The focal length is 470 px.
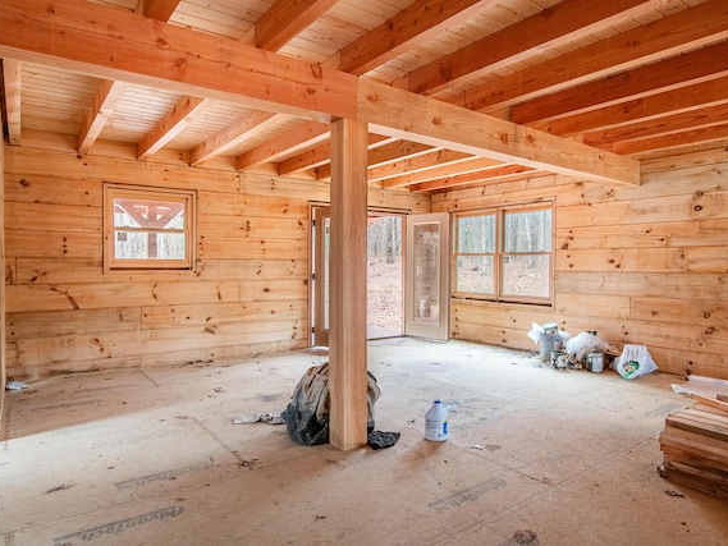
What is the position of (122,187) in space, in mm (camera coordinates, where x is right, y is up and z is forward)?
(-2637, 935, 5181)

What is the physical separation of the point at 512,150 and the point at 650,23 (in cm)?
137

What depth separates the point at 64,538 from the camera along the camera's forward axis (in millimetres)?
2018

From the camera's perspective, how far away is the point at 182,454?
2897mm

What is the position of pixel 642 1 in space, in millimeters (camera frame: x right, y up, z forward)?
(1232, 1197, 2047)

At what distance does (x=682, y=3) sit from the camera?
233 centimetres

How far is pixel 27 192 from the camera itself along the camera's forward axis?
4707mm

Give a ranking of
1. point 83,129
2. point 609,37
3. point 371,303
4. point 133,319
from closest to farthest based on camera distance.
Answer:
point 609,37 → point 83,129 → point 133,319 → point 371,303

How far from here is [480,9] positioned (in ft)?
6.92

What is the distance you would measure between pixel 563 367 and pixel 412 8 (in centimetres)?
418

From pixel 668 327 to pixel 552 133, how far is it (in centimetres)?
252

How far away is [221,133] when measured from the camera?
4659 millimetres

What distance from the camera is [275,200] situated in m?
6.17

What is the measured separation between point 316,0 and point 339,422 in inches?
90.7

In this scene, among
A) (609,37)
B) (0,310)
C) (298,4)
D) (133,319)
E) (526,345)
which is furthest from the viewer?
(526,345)

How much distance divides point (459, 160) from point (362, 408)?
2.98 metres

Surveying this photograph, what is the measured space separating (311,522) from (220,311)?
400 cm

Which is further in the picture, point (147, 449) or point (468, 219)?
point (468, 219)

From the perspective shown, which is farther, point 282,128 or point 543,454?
point 282,128

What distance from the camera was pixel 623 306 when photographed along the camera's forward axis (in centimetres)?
529

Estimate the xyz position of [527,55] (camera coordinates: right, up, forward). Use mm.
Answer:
(900, 1193, 2558)

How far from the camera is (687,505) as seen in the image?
2.28 metres

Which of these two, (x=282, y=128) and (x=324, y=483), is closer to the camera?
(x=324, y=483)
